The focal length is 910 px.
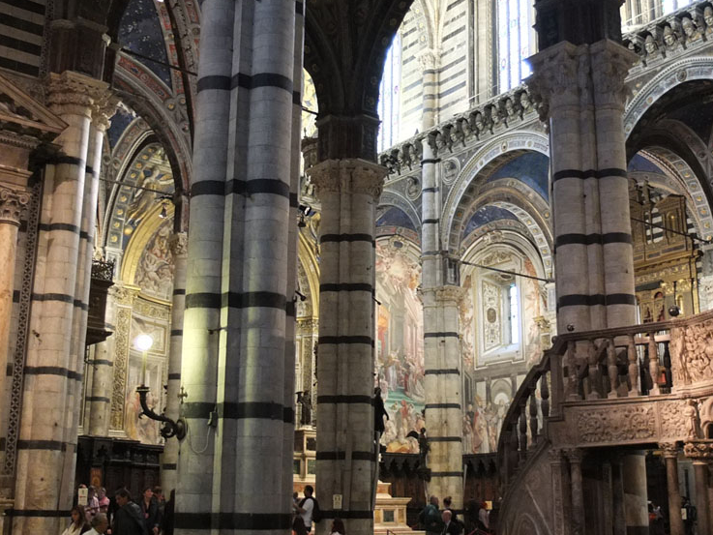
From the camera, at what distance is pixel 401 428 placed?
101ft

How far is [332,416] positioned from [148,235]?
1553 cm

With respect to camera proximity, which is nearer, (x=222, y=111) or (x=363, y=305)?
(x=222, y=111)

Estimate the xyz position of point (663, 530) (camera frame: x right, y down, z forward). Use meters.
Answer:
(7.61, 6.53, 22.30)

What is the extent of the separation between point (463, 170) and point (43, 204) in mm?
13485

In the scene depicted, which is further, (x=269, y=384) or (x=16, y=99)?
(x=16, y=99)

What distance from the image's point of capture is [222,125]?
357 inches

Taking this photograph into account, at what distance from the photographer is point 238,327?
27.9 ft

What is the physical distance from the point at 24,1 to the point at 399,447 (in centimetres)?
1881

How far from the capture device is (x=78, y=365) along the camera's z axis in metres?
13.6

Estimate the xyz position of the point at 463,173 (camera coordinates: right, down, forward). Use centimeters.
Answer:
(291, -254, 2451)

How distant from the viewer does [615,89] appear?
12.7 m

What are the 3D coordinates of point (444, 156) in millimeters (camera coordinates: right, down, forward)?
(2458, -3100, 25241)

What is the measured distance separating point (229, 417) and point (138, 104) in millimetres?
14670

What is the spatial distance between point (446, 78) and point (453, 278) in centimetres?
620

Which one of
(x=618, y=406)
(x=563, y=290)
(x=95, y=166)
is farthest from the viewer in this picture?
(x=95, y=166)

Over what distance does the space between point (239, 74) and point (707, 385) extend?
575 cm

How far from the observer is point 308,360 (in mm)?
28489

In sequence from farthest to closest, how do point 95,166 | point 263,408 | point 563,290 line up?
point 95,166
point 563,290
point 263,408

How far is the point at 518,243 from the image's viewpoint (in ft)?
101

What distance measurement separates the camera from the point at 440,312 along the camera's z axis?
23.9 metres

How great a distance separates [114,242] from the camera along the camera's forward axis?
27.5 meters

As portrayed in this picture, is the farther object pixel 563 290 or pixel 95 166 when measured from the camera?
pixel 95 166
